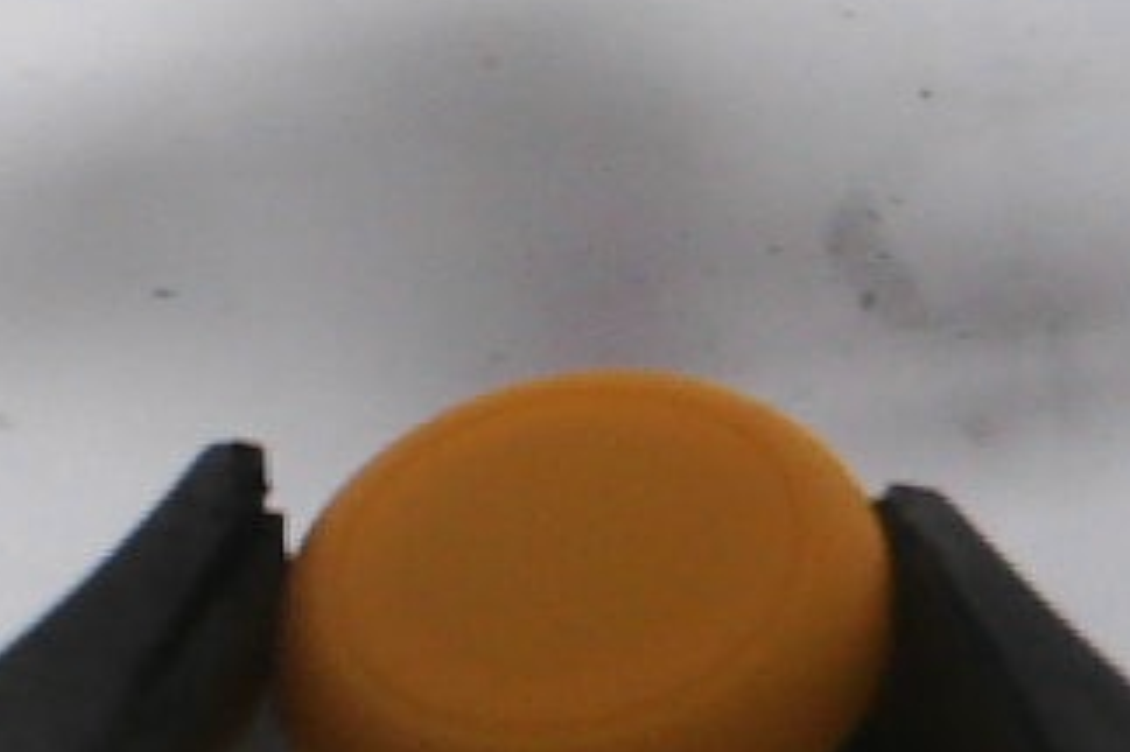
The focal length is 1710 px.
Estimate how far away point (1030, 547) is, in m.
0.19
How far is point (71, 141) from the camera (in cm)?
16.8
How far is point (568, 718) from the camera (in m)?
0.10
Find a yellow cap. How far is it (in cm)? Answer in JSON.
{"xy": [592, 613], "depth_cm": 10.4}
